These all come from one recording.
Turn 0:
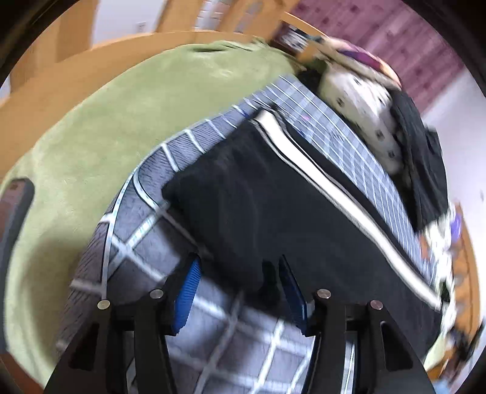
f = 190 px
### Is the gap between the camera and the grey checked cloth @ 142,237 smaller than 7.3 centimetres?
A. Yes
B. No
B

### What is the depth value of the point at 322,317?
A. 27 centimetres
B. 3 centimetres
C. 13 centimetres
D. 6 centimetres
D

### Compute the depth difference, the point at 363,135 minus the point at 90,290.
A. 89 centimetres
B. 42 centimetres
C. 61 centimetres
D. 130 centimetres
B

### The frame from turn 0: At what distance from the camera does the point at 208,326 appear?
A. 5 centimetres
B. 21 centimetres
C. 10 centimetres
C

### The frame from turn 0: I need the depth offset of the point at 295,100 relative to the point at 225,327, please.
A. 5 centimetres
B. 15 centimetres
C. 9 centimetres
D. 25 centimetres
D

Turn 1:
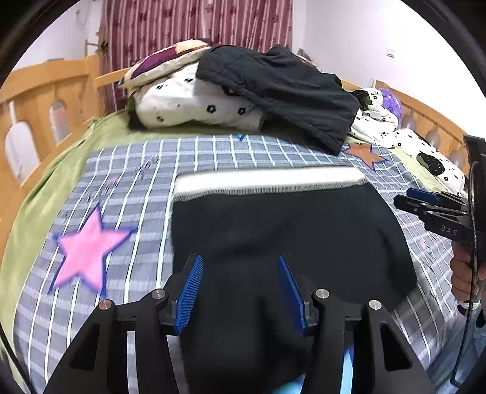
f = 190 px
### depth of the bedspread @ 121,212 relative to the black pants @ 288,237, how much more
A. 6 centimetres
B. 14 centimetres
A

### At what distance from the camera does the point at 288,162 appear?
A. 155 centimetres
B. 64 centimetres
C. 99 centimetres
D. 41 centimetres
D

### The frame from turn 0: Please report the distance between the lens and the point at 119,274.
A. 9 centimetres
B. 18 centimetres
A

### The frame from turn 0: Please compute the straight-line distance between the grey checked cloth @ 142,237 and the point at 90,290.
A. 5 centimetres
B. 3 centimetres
A

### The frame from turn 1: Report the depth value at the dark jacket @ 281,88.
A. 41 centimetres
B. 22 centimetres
A

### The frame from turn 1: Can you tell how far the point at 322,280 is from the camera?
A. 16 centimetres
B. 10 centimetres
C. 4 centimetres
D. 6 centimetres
A

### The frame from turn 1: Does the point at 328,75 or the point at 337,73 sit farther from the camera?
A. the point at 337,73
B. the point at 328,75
A

